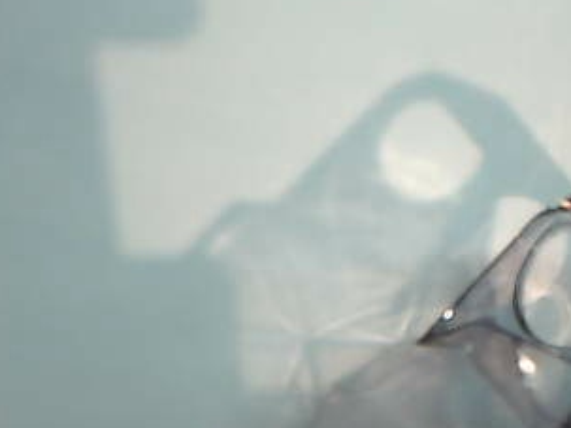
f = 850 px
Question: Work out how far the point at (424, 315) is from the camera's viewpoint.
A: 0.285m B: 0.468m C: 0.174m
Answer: C: 0.174m

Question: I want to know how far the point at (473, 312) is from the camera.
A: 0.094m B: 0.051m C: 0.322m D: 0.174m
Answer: D: 0.174m

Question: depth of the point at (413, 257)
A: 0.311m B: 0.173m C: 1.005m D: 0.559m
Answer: B: 0.173m

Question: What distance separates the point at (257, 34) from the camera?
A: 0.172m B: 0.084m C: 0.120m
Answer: A: 0.172m

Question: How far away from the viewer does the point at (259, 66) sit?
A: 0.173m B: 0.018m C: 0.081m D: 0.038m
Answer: A: 0.173m

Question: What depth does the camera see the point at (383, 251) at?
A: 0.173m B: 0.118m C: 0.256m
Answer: A: 0.173m

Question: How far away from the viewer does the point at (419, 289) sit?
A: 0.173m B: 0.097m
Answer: A: 0.173m

